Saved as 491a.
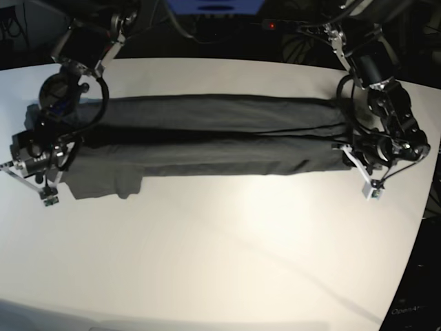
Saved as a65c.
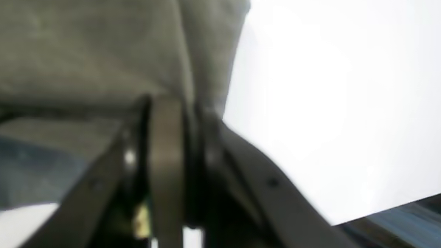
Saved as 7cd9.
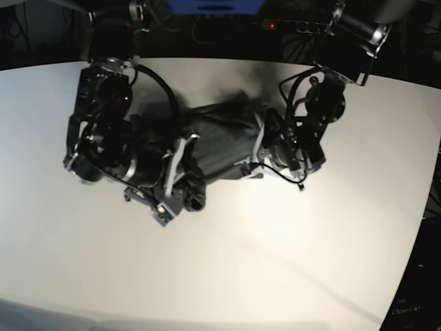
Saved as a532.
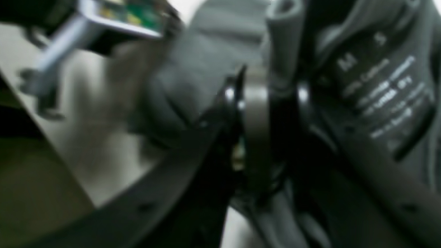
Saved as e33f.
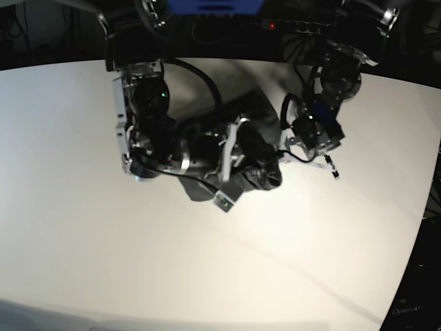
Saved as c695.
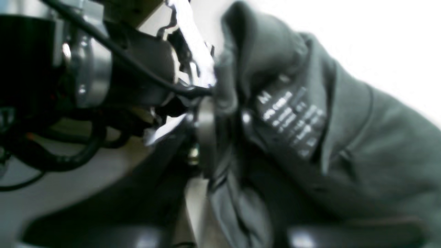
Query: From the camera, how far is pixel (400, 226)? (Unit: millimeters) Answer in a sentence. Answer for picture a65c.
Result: The distance from the camera to pixel (400, 226) is 814 millimeters.
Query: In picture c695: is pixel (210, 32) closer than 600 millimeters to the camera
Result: yes
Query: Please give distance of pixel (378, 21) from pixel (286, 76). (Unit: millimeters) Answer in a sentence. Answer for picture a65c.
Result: Between pixel (378, 21) and pixel (286, 76), the distance is 121 millimeters.
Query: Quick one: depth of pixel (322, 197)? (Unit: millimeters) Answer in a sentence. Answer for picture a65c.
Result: The distance from the camera to pixel (322, 197) comes out to 436 millimeters.
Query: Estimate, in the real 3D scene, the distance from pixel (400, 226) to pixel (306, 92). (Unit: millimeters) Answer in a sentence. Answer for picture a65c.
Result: Pixel (400, 226) and pixel (306, 92) sit about 567 millimeters from each other.
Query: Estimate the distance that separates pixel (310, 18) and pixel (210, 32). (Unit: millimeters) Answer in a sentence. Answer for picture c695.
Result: Pixel (310, 18) and pixel (210, 32) sit about 145 millimeters from each other.
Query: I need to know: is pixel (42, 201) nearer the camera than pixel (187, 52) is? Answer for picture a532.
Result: no
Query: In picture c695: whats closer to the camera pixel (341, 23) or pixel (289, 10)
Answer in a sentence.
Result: Comparing pixel (341, 23) and pixel (289, 10), the smaller distance from the camera belongs to pixel (341, 23).
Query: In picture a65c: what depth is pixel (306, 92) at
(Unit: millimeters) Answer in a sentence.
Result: In camera coordinates, pixel (306, 92) has a depth of 371 millimeters.
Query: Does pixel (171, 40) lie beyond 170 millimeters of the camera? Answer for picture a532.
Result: yes
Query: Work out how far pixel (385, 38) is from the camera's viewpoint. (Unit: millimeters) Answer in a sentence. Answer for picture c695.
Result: From where the picture was taken, pixel (385, 38) is about 185 millimeters away.
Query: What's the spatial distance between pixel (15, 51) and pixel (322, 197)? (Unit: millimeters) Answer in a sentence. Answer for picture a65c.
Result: The Euclidean distance from pixel (15, 51) to pixel (322, 197) measures 348 millimeters.
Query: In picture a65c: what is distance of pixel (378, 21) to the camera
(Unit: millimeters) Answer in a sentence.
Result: In camera coordinates, pixel (378, 21) has a depth of 404 millimeters.
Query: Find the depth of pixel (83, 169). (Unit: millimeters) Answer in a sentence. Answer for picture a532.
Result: The depth of pixel (83, 169) is 303 millimeters.
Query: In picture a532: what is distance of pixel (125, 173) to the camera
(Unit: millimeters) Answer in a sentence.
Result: In camera coordinates, pixel (125, 173) has a depth of 287 millimeters.
